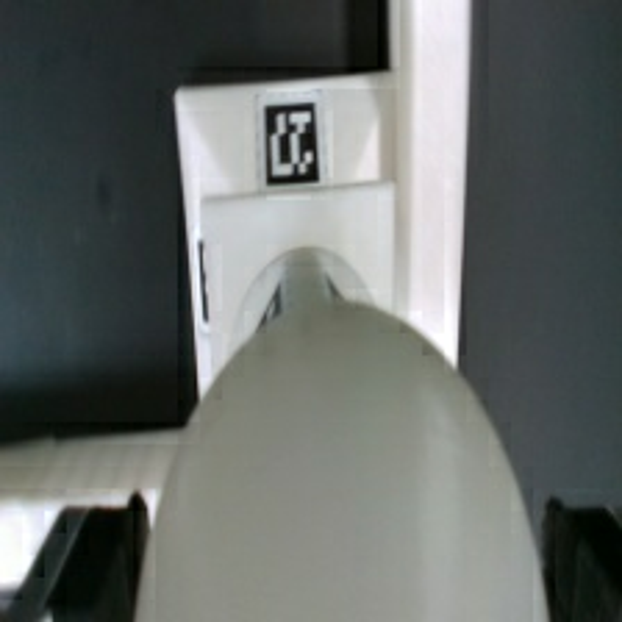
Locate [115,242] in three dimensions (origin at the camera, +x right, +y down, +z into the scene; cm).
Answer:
(-8.5, -1.5, 18.6)

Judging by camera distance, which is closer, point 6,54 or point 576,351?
point 6,54

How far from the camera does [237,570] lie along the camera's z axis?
60 mm

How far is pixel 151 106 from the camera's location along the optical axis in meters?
0.18

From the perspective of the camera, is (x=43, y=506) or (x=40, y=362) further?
(x=40, y=362)

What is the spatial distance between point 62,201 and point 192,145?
0.06 metres

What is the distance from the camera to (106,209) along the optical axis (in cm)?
18.4

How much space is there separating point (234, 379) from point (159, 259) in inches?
5.24

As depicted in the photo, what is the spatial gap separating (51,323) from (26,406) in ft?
0.09

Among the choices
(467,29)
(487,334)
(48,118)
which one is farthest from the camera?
(487,334)

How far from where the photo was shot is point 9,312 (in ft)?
0.61

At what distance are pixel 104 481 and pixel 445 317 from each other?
14.3 centimetres

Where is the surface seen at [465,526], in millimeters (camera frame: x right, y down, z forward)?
(21, 18, 63)

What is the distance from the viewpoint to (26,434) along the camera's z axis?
197 mm

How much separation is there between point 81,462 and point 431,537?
17.2 centimetres

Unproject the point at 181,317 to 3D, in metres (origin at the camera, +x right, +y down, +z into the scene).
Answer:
(-0.059, 0.003, 0.194)

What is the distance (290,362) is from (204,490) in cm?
1.7

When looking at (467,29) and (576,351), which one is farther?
(576,351)

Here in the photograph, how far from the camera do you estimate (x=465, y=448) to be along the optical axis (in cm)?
6.6

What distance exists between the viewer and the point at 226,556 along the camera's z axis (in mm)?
61

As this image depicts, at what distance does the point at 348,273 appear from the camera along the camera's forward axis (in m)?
0.13

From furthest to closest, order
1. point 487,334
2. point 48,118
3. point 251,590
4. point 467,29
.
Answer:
point 487,334
point 48,118
point 467,29
point 251,590

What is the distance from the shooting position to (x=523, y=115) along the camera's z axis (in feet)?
0.64
